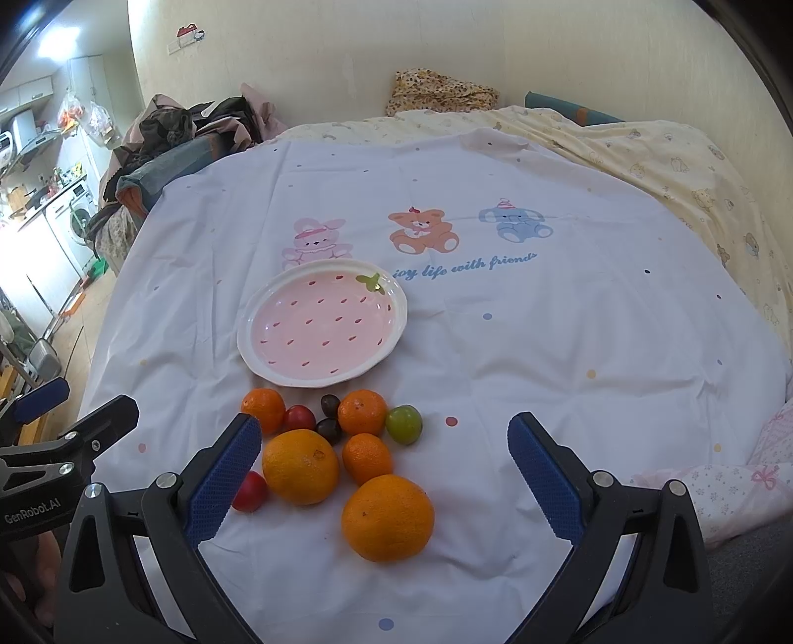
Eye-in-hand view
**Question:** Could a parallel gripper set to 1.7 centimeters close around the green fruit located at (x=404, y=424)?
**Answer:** No.

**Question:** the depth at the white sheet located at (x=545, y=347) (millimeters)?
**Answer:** 287 millimeters.

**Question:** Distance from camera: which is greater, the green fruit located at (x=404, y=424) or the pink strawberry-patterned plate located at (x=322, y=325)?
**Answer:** The pink strawberry-patterned plate.

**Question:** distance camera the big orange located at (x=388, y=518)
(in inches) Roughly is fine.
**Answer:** 6 inches.

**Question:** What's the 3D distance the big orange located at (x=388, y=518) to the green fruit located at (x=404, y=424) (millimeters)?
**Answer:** 87 millimeters.

